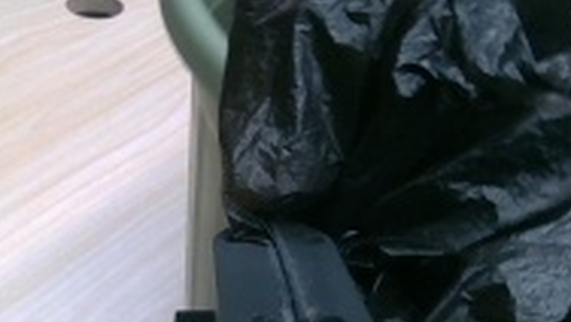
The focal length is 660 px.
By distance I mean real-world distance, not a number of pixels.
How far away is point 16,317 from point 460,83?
0.898 feet

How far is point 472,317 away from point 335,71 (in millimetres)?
47

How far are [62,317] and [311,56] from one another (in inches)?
9.89

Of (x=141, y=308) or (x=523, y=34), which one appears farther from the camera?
(x=141, y=308)

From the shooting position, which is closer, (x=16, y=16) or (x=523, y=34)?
(x=523, y=34)

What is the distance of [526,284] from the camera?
0.102m

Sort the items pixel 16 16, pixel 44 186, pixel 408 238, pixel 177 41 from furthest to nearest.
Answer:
pixel 16 16, pixel 44 186, pixel 177 41, pixel 408 238

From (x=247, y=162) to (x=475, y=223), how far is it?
0.039m

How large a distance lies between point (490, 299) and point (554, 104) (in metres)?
0.033

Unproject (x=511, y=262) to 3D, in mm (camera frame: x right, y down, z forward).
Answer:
(34, 16, 105)

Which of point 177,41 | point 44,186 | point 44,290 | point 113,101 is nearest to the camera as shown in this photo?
point 177,41

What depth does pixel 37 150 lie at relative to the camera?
416 millimetres

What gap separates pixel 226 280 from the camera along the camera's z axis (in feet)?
0.296

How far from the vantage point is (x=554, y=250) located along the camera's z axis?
106 mm

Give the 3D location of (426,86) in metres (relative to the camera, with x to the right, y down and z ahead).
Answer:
(0.022, -0.012, 0.113)

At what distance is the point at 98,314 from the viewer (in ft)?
1.066

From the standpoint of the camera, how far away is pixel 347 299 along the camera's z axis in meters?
0.085

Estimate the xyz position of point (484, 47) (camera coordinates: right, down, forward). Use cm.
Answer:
(3.2, -1.8, 11.4)

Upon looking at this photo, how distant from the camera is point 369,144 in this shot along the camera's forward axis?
115 mm

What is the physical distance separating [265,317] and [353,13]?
0.061 metres

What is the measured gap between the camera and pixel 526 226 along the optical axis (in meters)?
0.108

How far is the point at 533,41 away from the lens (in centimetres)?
11.9
